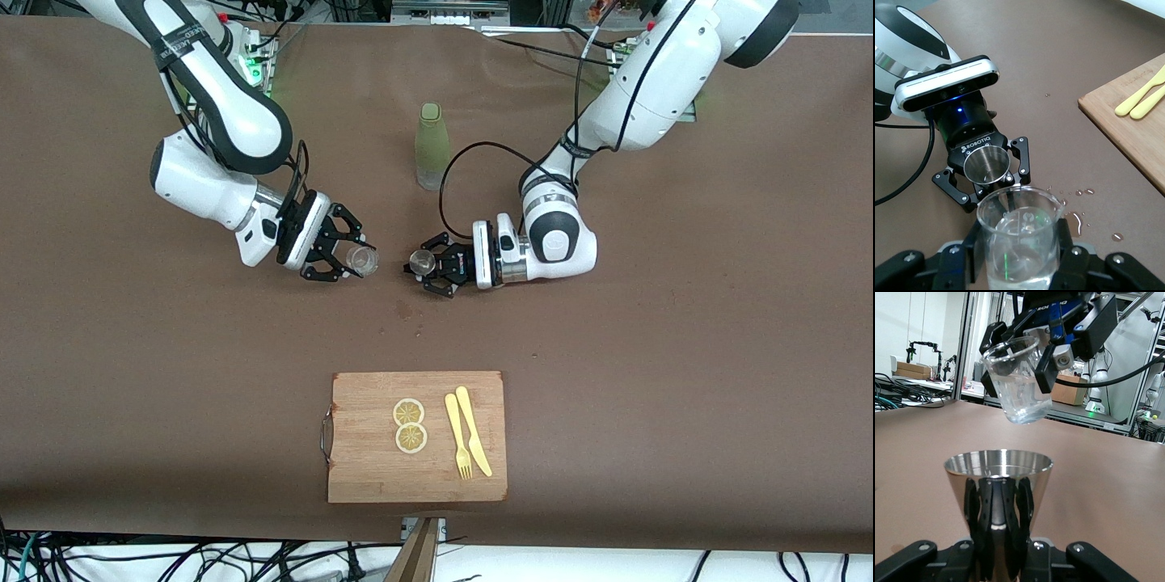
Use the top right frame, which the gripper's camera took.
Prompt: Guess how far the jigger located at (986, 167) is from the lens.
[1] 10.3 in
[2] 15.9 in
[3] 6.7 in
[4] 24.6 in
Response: 1

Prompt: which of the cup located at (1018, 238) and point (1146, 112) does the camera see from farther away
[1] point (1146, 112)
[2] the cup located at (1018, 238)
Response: 1

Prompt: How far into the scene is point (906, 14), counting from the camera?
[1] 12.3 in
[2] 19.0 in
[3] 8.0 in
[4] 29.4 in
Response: 1

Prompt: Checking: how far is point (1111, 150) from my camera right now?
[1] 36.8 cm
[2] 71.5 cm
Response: 1

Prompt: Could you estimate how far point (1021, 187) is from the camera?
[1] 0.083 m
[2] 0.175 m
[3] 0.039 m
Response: 2

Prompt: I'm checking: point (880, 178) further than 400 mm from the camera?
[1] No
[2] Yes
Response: 2

